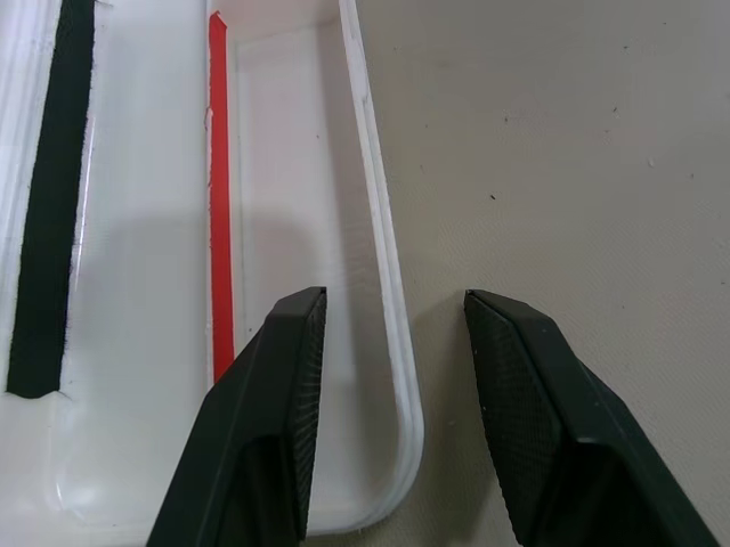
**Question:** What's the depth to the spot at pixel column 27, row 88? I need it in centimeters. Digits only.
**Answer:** 11.2

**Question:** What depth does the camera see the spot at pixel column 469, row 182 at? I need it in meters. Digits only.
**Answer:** 0.112

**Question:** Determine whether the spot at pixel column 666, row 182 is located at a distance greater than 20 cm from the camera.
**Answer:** Nope

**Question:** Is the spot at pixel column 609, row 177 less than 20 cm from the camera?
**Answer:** Yep

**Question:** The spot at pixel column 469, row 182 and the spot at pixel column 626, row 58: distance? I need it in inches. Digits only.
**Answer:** 2.2

